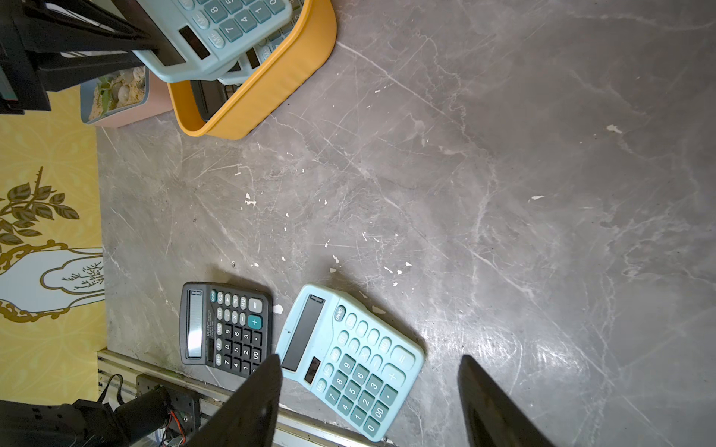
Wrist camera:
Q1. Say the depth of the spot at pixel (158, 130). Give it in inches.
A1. 19.2 inches.

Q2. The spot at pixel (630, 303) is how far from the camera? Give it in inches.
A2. 7.6 inches.

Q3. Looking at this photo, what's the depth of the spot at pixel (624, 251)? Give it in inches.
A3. 7.7 inches.

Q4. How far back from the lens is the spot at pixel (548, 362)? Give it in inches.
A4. 8.6 inches.

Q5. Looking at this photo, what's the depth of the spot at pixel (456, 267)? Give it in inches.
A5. 9.8 inches.

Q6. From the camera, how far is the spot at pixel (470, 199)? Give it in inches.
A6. 9.6 inches.

